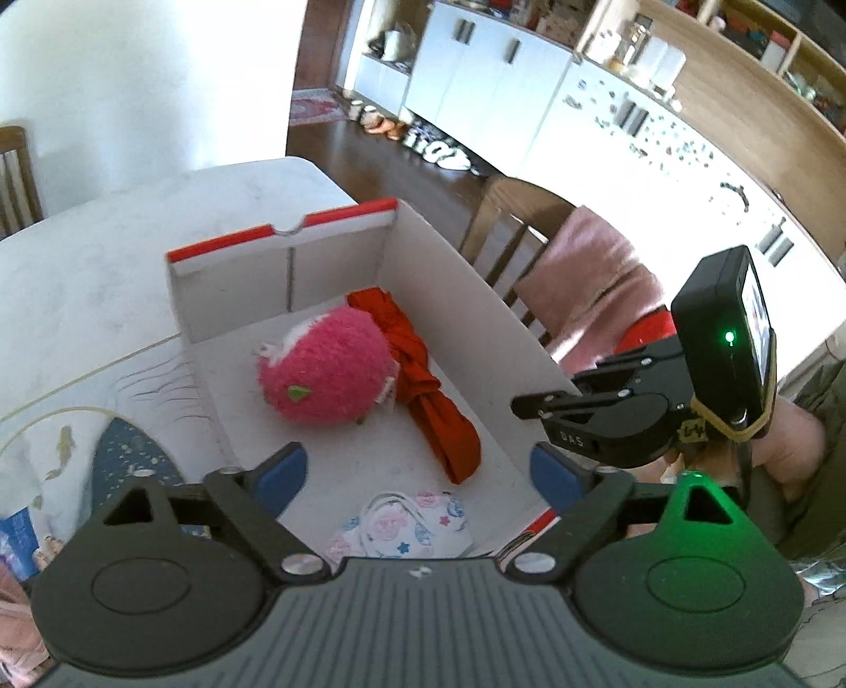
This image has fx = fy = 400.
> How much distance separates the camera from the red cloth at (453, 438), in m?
approximately 0.291 meters
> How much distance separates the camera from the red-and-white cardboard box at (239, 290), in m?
approximately 0.300 meters
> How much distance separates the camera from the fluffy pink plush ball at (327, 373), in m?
approximately 0.244 meters
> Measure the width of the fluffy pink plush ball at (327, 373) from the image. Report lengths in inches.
approximately 3.6 inches
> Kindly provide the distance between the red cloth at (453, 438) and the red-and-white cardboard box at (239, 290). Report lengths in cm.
approximately 20.8 centimeters
